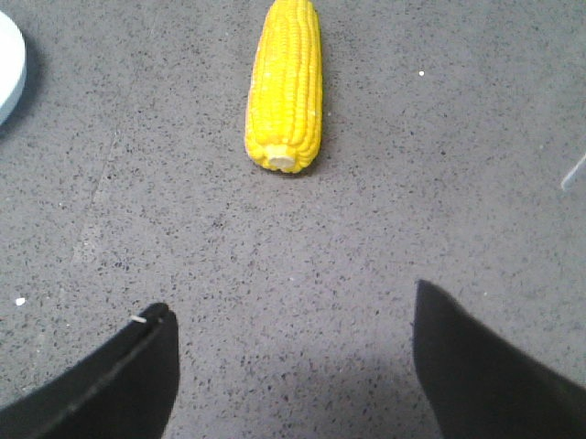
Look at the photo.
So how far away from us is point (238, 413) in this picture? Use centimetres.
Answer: 23.6 cm.
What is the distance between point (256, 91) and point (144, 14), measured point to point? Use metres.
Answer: 0.167 m.
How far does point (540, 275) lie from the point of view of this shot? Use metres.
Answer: 0.281 m.
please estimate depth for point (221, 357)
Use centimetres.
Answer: 25.0 cm.
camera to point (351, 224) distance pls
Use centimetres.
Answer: 29.5 cm.
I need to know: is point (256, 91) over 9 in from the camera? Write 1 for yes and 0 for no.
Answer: 1
